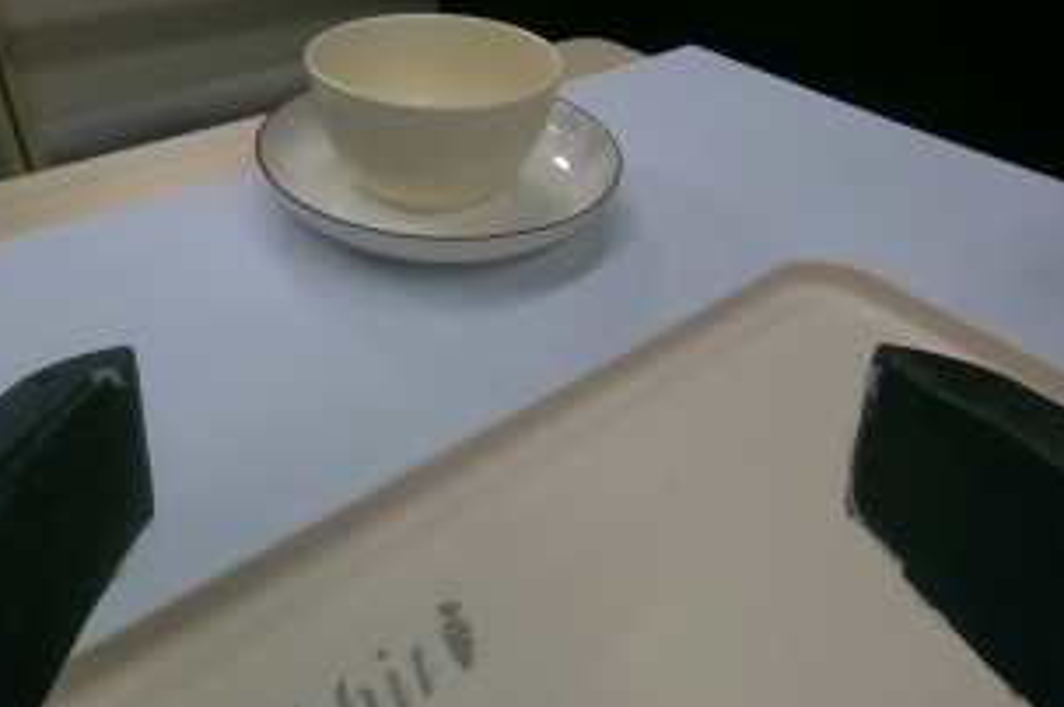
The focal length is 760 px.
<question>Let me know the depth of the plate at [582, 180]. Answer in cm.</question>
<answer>about 38 centimeters</answer>
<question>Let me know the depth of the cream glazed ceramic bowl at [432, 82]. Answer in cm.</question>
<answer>about 41 centimeters</answer>
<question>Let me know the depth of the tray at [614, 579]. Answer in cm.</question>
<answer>about 22 centimeters</answer>
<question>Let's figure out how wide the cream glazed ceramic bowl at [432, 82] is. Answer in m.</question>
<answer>about 0.10 meters</answer>
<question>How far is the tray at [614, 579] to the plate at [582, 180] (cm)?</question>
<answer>about 22 centimeters</answer>
